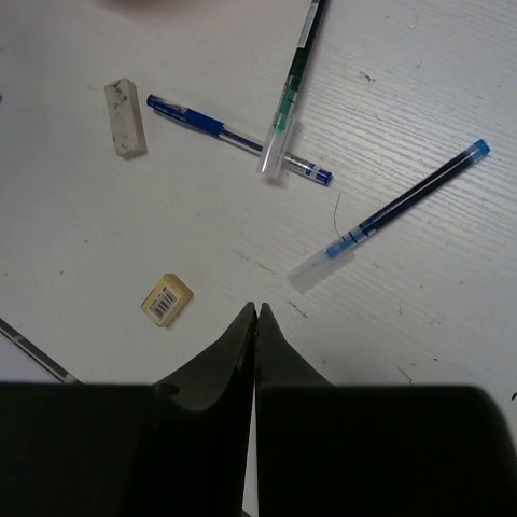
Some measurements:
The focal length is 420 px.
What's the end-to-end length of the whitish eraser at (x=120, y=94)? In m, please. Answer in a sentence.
The actual length of the whitish eraser at (x=120, y=94) is close to 0.057 meters.

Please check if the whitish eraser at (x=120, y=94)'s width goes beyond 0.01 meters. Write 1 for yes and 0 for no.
1

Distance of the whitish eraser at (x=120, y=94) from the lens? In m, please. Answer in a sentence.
The whitish eraser at (x=120, y=94) is at a depth of 0.307 meters.

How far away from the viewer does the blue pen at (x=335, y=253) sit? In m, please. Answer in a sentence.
The camera sees the blue pen at (x=335, y=253) at a depth of 0.267 meters.

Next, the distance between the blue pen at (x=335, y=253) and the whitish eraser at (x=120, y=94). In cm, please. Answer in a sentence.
The Euclidean distance from the blue pen at (x=335, y=253) to the whitish eraser at (x=120, y=94) measures 19.7 centimeters.

